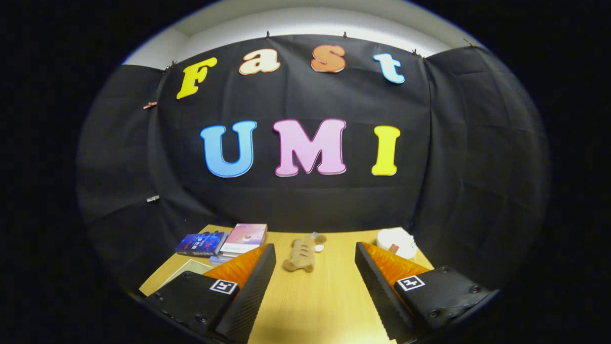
The estimated depth of the spot at pixel 347,281 from the camera is 43 cm.
The range from the camera to the spot at pixel 253,127 is 79 cm.
The Euclidean distance from the spot at pixel 277,237 to the small tan plush toy at 301,253 measures 26 cm.
By my estimate, the small tan plush toy at 301,253 is 55 cm from the camera.
From the spot at pixel 253,127 to the spot at pixel 347,281 it is 88 cm.
